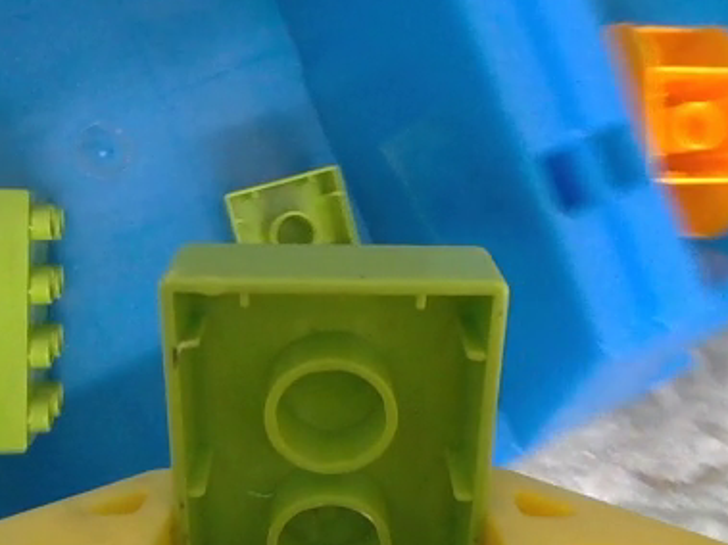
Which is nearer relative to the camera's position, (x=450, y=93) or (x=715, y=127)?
(x=450, y=93)

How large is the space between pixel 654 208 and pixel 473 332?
0.233 feet

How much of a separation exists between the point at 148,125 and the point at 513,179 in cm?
12.2

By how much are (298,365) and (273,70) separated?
16.5cm

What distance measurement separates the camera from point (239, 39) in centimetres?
21.8

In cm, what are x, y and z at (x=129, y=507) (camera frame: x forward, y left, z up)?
(8.0, 2.5, -2.5)

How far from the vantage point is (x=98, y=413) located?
0.700 feet

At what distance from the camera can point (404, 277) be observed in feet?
0.233

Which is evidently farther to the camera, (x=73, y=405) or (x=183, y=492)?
(x=73, y=405)

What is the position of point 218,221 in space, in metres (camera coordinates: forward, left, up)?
(0.219, 0.043, 0.015)

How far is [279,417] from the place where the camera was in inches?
3.00

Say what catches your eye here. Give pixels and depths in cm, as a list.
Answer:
- lime brick (333,407): 7.9 cm

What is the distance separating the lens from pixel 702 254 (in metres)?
0.221

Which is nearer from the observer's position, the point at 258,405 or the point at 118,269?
the point at 258,405

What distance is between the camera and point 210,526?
0.083m

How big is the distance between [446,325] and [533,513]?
22 millimetres

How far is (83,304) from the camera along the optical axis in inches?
8.29

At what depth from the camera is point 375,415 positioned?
79mm
